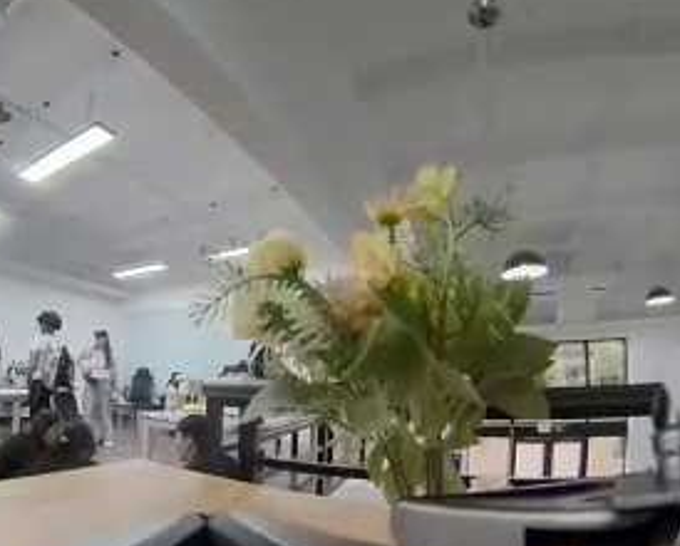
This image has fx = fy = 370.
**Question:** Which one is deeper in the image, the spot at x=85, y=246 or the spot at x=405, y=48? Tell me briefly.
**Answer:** Farther: the spot at x=85, y=246

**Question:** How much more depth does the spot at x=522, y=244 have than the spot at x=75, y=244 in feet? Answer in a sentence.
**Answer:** The gap is 5.2 ft.

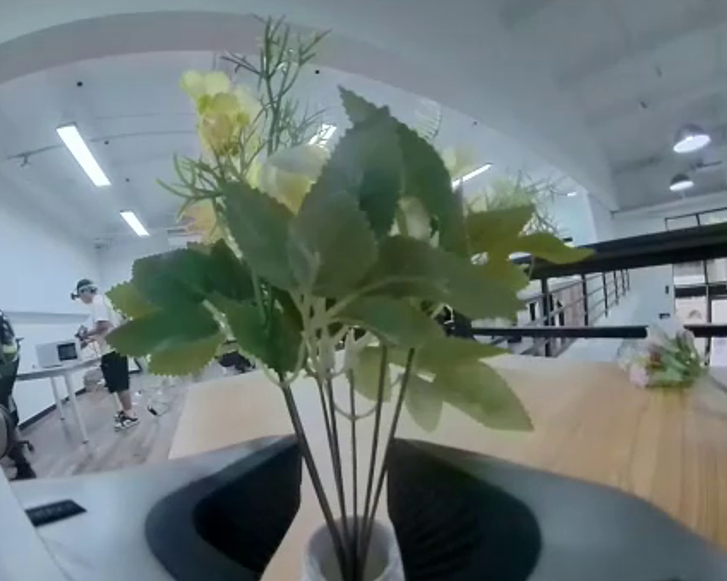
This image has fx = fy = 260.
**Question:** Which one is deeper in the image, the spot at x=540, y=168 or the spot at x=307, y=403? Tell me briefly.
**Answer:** Farther: the spot at x=540, y=168

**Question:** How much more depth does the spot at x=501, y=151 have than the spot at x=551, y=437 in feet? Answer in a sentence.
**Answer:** The gap is 12.1 ft.

